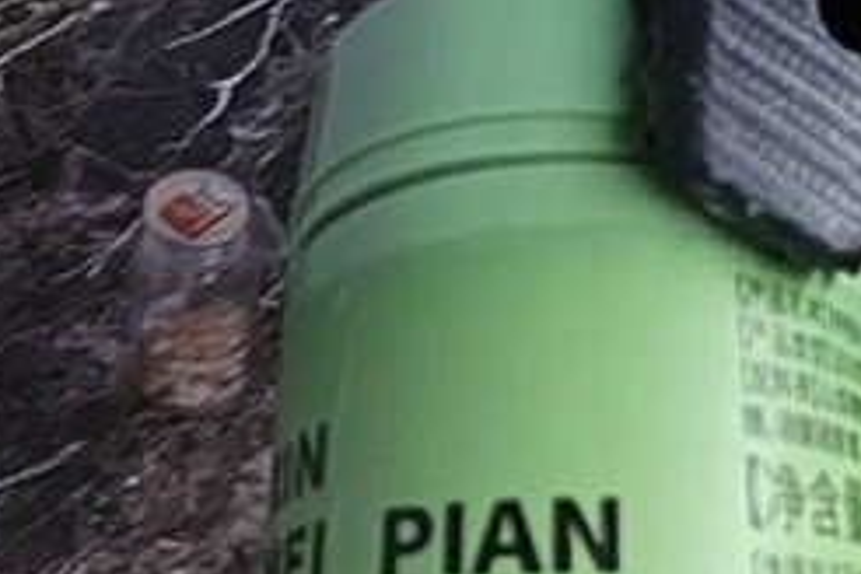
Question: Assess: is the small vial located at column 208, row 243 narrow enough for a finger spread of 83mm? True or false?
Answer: true

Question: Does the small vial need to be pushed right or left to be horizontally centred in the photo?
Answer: right

